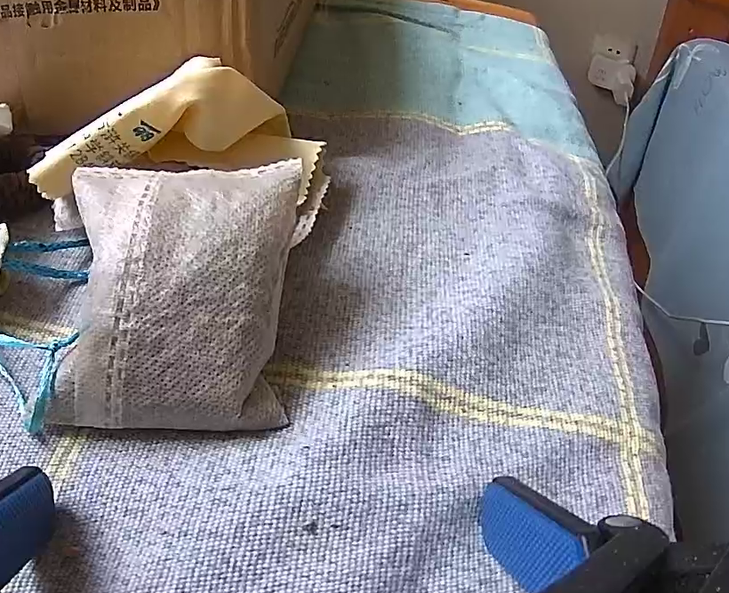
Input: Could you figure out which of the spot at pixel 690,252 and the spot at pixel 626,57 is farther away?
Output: the spot at pixel 626,57
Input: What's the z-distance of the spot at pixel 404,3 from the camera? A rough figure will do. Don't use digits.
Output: forty-two centimetres
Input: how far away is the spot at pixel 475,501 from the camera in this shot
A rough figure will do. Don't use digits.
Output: fifteen centimetres
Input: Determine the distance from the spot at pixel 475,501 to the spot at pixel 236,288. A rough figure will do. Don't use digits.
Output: eight centimetres
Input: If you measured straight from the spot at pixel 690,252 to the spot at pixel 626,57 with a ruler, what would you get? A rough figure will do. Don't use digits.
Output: fifty-four centimetres
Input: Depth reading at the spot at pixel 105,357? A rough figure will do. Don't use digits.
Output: fifteen centimetres
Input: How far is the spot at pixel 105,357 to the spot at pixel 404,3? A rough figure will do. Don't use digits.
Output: thirty-six centimetres
